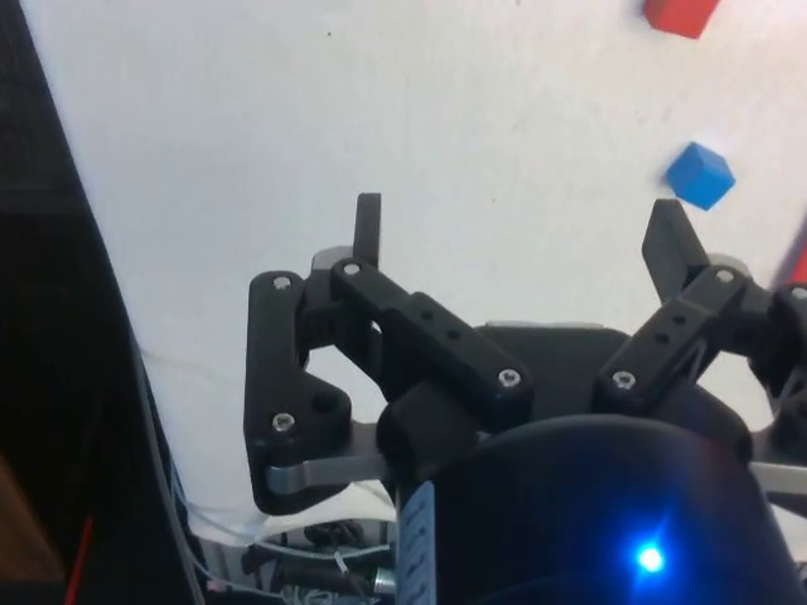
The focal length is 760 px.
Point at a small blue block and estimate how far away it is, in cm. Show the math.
Pixel: (699, 177)
Endpoints: (678, 158), (721, 195)
Size in the image = sqrt((721 - 678)^2 + (195 - 158)^2) = 57 px
Physical size: about 3.9 cm
Depth = focal length * physical size / size in the image = 760 * 3.9 / 57 = 52.0 cm
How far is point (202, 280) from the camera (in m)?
0.623
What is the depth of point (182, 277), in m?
0.620
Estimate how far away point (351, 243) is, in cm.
59.5
